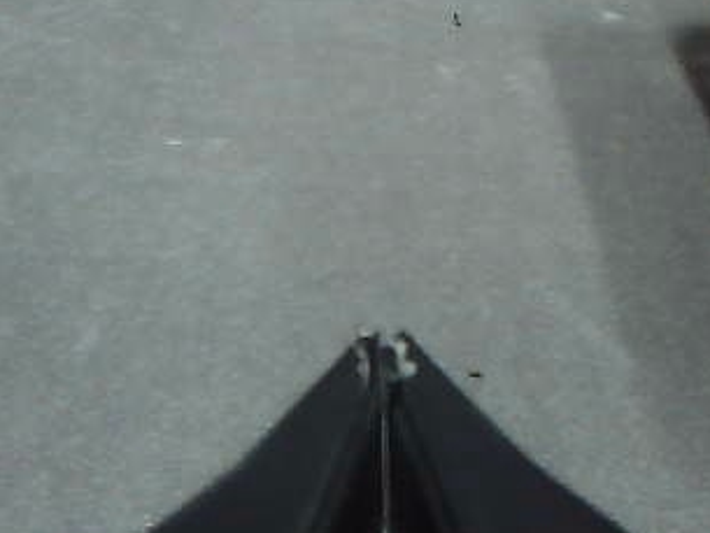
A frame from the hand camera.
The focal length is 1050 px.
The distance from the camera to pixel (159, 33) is 0.47 m.
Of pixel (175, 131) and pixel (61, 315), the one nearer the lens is pixel (61, 315).
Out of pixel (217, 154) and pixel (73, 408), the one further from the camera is pixel (217, 154).
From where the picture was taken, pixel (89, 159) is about 0.39 m away.
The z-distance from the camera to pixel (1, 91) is 0.42 m.
